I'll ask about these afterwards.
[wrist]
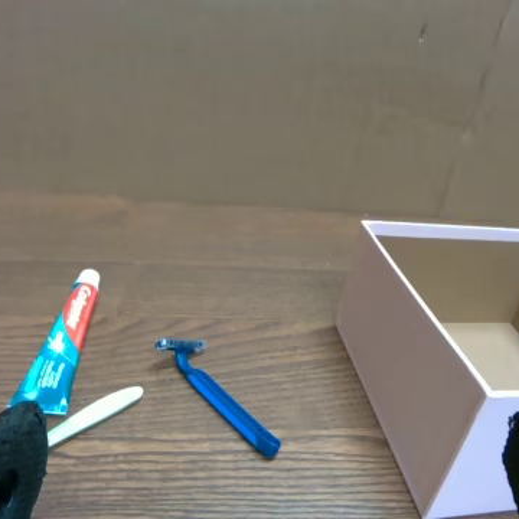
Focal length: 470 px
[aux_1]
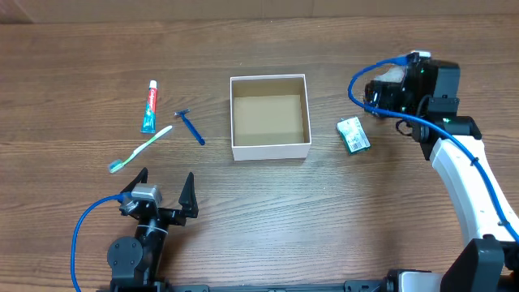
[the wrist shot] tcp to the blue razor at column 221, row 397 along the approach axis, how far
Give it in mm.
173 mm
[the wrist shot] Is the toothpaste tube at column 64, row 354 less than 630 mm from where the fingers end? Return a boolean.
True
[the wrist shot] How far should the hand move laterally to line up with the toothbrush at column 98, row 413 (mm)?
Left 113 mm
